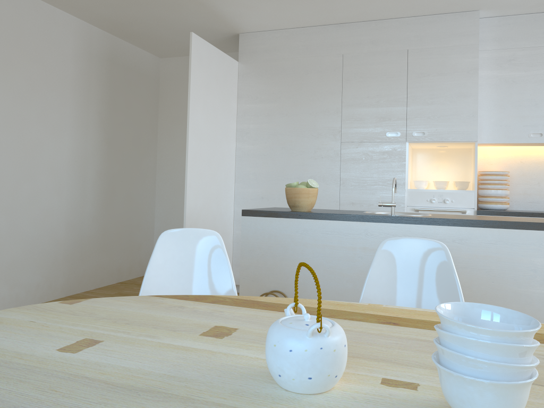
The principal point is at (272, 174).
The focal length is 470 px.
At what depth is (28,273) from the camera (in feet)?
13.4

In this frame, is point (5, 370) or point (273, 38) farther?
point (273, 38)

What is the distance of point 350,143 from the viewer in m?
4.46

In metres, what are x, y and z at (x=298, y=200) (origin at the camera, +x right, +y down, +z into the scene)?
(0.16, 0.16, 2.82)

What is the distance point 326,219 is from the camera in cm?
268

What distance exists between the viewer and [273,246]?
2.78 metres

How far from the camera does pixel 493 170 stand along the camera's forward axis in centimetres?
457

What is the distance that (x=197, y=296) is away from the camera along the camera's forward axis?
4.90 feet

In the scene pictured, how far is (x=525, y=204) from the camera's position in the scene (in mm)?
4459

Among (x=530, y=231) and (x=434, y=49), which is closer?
(x=530, y=231)

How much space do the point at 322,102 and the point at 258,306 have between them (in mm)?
3404

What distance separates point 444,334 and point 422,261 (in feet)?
3.78

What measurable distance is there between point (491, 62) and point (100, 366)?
14.1 feet

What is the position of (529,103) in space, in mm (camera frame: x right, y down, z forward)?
(2269, -620, 4136)

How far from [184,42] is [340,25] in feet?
5.89

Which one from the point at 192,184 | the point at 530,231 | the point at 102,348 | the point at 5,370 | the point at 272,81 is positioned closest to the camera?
the point at 5,370

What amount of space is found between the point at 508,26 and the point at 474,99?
774 mm

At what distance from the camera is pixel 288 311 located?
90 cm

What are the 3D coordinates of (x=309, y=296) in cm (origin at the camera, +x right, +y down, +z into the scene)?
(21, 70, 269)

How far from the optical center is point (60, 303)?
4.48 feet

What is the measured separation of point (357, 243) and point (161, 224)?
3722 millimetres

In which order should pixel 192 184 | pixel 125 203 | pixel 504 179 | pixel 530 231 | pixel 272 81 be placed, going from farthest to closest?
pixel 125 203 > pixel 272 81 > pixel 504 179 > pixel 192 184 > pixel 530 231

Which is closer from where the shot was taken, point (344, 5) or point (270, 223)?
point (270, 223)
